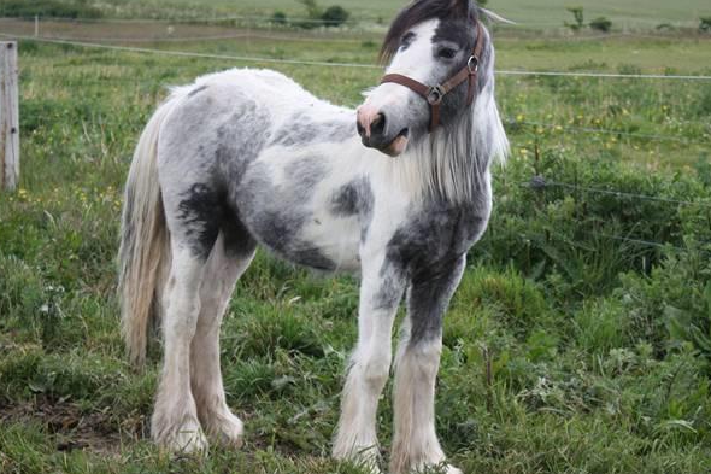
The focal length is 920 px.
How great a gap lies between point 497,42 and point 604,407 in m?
24.2

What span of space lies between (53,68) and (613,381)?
15600 mm

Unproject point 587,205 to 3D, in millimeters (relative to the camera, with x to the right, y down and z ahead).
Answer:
(1493, -202, 5897)

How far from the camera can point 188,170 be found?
4179 millimetres

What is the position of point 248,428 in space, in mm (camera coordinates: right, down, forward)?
(-491, 884, 4293)

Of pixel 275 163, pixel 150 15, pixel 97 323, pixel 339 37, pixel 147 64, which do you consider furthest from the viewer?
pixel 150 15

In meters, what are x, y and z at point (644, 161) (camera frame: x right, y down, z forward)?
(2.91, -0.77, 9.21)

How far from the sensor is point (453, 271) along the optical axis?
12.5ft

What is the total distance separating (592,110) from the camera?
38.9 ft

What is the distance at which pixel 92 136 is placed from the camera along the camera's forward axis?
9.21 meters

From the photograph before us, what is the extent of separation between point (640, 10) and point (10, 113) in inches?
1401

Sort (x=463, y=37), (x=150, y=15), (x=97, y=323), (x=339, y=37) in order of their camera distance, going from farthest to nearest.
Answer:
(x=150, y=15)
(x=339, y=37)
(x=97, y=323)
(x=463, y=37)

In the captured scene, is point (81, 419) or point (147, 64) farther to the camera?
point (147, 64)

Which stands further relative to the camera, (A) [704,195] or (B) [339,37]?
(B) [339,37]

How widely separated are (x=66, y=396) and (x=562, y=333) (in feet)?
8.68

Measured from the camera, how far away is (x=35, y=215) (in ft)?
22.2

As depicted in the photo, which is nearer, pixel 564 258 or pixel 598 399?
pixel 598 399

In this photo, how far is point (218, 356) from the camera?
4.41 metres

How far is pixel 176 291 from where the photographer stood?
13.8ft

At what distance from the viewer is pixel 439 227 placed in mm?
3524

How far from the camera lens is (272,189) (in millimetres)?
3943

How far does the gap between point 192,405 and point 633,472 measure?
1.90 metres

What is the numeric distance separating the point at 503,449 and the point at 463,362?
35.2 inches
